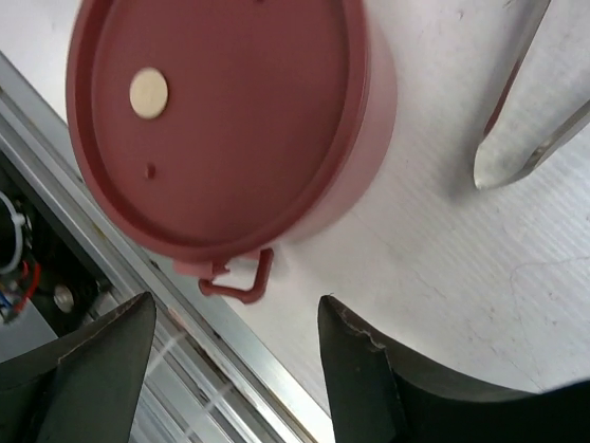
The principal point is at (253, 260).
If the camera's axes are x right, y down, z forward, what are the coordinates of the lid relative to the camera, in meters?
(-0.016, -0.063, 0.175)
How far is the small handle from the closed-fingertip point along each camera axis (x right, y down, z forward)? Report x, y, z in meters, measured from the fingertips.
(0.005, 0.002, 0.064)
